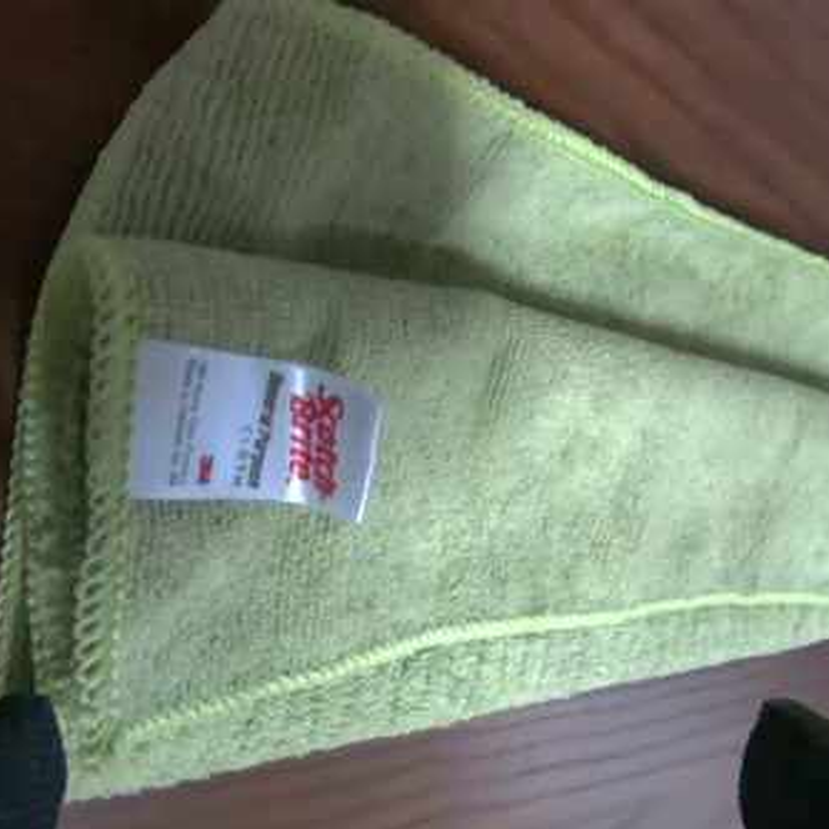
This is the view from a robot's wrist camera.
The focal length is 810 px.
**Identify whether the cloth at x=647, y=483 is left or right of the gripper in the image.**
right

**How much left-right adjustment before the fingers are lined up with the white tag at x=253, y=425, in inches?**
0.8 inches to the left

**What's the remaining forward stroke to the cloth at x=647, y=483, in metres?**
~0.107 metres

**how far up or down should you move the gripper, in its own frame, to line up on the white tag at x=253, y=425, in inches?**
0.9 inches up

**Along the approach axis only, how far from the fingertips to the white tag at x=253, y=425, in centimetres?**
~3.7 centimetres

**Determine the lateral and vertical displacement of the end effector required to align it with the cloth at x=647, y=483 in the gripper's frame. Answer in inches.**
2.5 inches to the right, then 0.9 inches down

